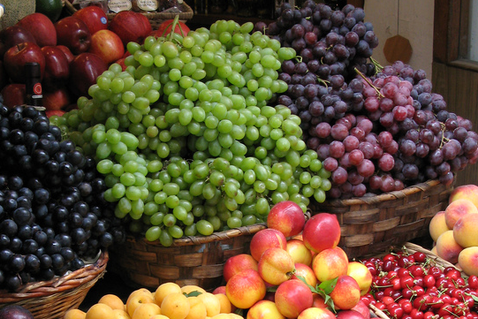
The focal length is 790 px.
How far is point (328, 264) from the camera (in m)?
2.131
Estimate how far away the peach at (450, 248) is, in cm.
242.8
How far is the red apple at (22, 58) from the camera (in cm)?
234.4
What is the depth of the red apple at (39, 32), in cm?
255.9
